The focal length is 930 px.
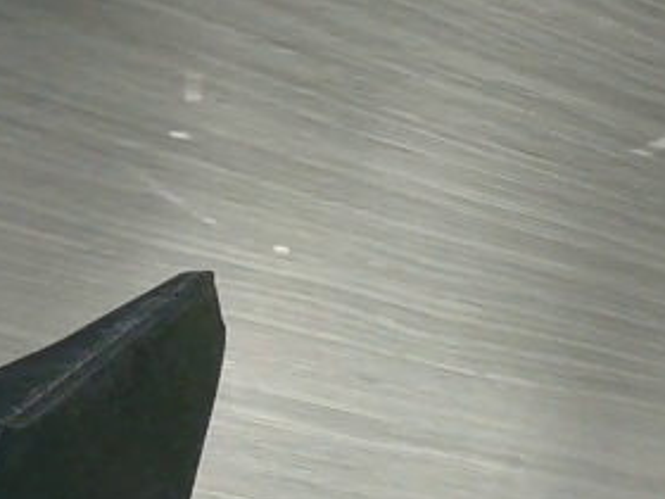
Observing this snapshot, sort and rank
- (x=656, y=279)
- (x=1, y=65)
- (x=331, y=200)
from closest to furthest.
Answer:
(x=1, y=65)
(x=331, y=200)
(x=656, y=279)

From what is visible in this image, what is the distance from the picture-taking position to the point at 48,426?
0.10m

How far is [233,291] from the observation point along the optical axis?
0.36 metres

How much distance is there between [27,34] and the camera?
330 millimetres

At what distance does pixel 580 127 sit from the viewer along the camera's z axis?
0.36 meters

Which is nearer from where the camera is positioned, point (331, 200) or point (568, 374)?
point (331, 200)

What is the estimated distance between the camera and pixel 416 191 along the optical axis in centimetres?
35.9

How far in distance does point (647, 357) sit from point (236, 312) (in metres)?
0.17

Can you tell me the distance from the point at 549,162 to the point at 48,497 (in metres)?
0.30

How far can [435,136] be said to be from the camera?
0.36 meters

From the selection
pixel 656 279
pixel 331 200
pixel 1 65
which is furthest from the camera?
pixel 656 279

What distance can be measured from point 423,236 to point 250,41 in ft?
0.32

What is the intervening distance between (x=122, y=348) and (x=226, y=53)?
0.24 meters

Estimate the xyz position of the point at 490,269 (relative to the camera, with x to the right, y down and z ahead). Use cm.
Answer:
(6.3, 0.8, 37.0)

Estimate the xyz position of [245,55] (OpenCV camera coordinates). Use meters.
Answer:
(-0.030, -0.070, 0.341)

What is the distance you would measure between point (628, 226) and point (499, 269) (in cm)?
5.8

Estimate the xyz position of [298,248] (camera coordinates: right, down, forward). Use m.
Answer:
(-0.012, -0.001, 0.357)

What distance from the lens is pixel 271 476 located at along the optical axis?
0.37m

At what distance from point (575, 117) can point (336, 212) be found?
103mm

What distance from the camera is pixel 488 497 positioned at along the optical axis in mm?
389

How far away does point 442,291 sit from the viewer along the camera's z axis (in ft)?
1.21

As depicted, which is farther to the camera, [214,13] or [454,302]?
[454,302]

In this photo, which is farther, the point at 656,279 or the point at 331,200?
the point at 656,279
